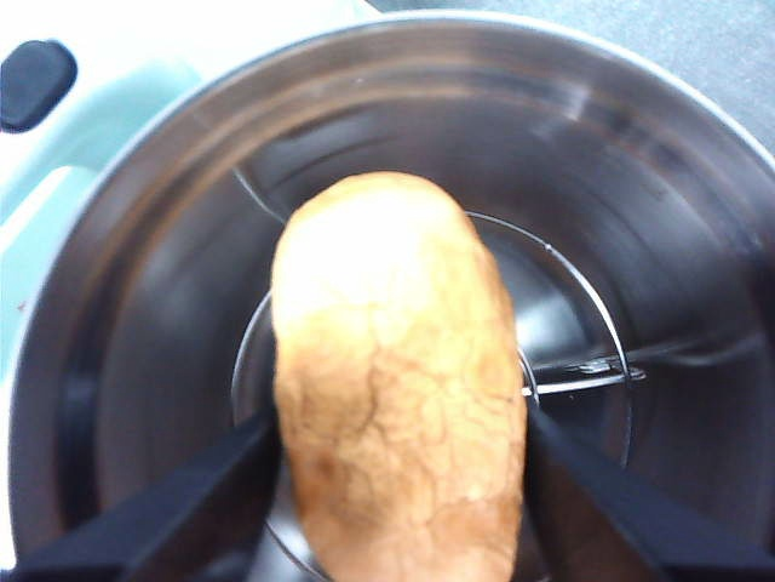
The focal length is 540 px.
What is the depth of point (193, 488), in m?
0.085
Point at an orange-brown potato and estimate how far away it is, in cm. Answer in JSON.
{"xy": [394, 388], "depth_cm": 9.5}
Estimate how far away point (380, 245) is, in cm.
9.8
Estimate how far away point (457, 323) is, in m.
0.097
